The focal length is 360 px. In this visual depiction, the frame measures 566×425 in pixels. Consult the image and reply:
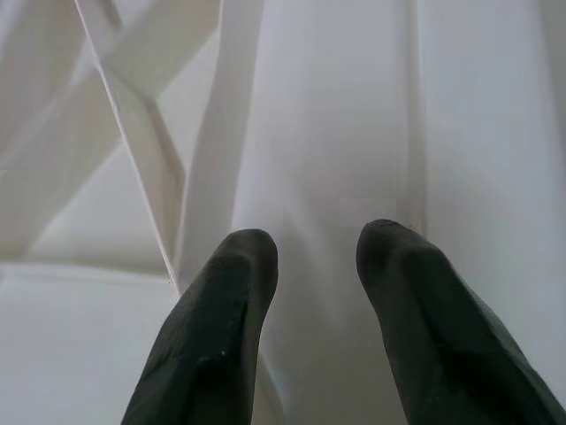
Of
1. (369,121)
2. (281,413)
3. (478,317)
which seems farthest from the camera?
(369,121)

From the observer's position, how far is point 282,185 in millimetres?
148

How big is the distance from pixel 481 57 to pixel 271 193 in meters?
0.102

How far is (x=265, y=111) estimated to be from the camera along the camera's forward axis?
0.165 m

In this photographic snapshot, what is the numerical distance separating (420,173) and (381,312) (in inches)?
2.74

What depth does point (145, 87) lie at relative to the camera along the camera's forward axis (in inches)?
6.77

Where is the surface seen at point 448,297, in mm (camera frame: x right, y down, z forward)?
(29, 15, 63)

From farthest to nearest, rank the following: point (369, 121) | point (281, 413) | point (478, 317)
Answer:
point (369, 121)
point (281, 413)
point (478, 317)

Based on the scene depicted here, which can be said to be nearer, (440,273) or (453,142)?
(440,273)

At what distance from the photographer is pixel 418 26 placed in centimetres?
15.9

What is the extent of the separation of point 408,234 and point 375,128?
2.96 inches

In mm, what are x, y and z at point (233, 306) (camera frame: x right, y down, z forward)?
(-9, 16, 63)

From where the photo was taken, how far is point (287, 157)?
0.153 metres

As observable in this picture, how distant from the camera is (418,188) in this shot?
0.440 feet

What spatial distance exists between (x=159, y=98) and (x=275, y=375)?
138 mm

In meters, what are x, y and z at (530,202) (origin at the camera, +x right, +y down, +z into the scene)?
(0.083, -0.004, 0.121)

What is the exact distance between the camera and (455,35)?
0.498ft

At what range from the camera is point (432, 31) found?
0.156 metres

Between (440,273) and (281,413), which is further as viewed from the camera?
(281,413)

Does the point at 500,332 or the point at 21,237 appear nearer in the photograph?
the point at 500,332

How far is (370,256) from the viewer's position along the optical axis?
0.092 metres

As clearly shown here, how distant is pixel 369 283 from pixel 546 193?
0.250ft
